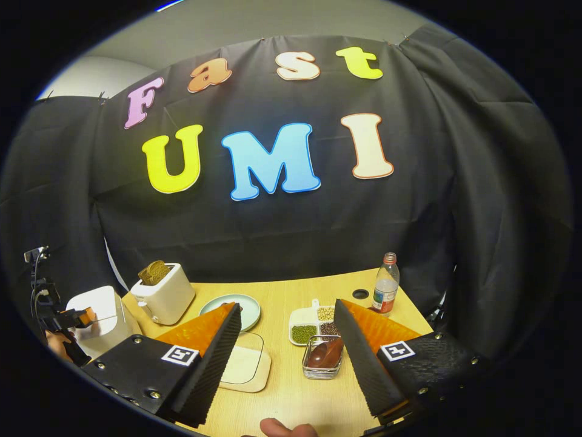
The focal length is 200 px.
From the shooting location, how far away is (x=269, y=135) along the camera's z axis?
0.70 metres

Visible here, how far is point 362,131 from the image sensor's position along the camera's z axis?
686 mm

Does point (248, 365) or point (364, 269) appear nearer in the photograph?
point (248, 365)

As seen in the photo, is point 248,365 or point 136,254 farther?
point 136,254

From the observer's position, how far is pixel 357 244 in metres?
0.77

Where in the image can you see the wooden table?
(289, 395)

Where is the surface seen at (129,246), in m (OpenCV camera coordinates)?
(-0.838, 0.161, 0.748)

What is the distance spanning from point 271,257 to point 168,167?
631 mm

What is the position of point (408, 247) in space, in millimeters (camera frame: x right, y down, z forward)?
(509, 137, 727)

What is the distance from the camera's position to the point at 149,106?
0.61 meters

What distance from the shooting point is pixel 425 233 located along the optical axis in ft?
2.32

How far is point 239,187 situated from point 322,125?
433 millimetres

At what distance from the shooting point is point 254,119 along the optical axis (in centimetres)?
68.4

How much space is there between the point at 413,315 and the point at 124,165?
1.33 metres

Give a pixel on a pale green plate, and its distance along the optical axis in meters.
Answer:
(251, 307), 0.563 meters

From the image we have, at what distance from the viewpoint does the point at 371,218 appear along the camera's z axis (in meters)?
0.74

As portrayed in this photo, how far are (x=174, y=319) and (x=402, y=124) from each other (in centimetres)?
123.8

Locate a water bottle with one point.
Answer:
(385, 283)

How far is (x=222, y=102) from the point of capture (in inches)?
25.83

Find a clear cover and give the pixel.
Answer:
[244,367]

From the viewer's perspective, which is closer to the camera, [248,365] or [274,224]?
[248,365]

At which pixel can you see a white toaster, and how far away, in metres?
[162, 291], 0.464 metres

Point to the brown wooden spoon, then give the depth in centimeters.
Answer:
[327,352], 29.1 centimeters
